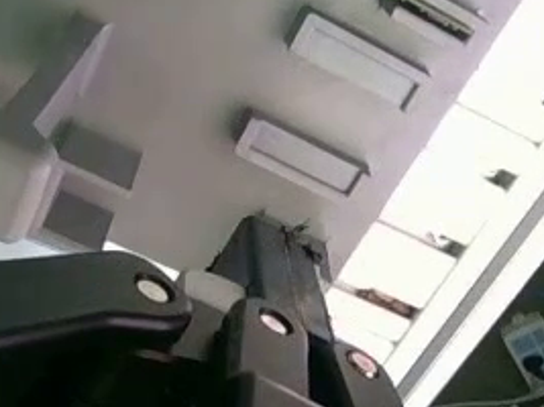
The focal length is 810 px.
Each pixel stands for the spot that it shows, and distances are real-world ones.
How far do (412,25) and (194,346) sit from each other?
23.0cm

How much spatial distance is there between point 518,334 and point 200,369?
52.61 inches

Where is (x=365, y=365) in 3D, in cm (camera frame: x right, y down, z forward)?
(1.5, 2.6, 12.9)

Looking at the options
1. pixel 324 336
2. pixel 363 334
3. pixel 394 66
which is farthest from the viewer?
pixel 363 334

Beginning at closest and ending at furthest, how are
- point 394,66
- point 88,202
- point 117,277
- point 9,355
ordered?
point 9,355 → point 117,277 → point 394,66 → point 88,202

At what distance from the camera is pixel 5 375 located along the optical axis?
9.0cm

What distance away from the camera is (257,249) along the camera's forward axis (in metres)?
0.16

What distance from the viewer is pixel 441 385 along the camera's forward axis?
42.1cm

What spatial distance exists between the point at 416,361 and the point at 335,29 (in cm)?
18.2

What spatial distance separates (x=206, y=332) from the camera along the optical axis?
0.12 m

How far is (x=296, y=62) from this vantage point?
344mm

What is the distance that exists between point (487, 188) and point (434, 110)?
50 mm

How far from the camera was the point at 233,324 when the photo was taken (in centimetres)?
11.6

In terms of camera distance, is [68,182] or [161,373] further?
[68,182]

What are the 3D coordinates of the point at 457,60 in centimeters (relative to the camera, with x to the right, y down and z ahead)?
(7.5, -5.7, 34.5)

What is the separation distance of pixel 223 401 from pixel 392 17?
0.797 ft

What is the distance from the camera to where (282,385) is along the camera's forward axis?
0.10 metres

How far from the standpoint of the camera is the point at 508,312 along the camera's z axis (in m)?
1.35

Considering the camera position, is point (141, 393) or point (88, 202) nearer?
point (141, 393)

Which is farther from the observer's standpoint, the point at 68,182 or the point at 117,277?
the point at 68,182

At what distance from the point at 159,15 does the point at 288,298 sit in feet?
0.72

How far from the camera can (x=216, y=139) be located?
356mm

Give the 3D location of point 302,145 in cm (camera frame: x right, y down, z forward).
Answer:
(1.2, -2.4, 35.0)
